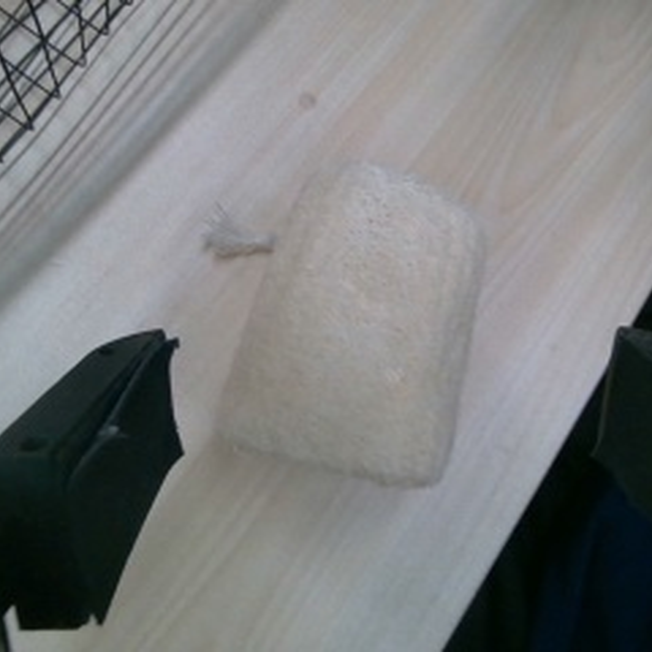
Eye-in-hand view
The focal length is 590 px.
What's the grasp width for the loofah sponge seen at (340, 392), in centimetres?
5.6

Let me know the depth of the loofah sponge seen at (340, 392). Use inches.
5.4

